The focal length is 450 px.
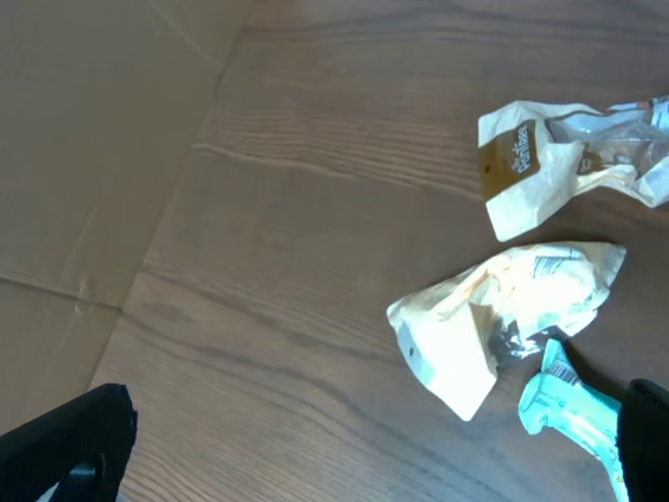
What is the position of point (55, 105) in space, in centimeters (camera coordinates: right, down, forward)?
(-32.0, -16.7, 52.4)

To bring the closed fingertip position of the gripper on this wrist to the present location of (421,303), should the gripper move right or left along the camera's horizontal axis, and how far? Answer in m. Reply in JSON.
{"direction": "right", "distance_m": 0.078}

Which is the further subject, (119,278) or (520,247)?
(119,278)

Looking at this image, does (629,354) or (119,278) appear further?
(119,278)

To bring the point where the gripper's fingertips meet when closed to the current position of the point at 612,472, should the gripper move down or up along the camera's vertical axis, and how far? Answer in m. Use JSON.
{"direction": "down", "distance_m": 0.136}

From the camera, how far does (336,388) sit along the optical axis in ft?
1.550

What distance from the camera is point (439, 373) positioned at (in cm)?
36.5

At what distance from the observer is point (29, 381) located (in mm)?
565

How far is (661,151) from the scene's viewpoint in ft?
1.173

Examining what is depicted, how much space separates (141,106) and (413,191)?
0.384 metres

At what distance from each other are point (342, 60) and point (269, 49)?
13.6cm

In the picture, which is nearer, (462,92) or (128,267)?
(462,92)

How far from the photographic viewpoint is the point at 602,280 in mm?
365

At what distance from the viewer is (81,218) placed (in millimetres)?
575

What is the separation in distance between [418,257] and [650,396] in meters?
0.395

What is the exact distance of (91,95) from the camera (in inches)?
21.80

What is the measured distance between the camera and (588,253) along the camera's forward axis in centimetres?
37.4

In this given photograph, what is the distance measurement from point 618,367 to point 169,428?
489mm

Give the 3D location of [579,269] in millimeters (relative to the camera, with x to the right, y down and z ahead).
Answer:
(201, 15, 364)

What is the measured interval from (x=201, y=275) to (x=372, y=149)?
0.275 meters

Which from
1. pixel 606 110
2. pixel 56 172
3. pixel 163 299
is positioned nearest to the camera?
pixel 606 110

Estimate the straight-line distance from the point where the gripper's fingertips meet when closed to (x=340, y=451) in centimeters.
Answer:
39.3

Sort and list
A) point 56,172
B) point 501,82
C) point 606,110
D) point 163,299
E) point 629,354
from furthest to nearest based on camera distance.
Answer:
point 163,299 → point 56,172 → point 501,82 → point 606,110 → point 629,354

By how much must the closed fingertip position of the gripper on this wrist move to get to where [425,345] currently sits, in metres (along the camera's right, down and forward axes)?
(0.075, 0.045, 0.283)

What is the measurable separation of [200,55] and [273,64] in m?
0.111

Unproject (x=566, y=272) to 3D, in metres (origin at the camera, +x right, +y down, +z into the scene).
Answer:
(0.193, 0.018, 0.369)

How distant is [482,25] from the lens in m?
0.527
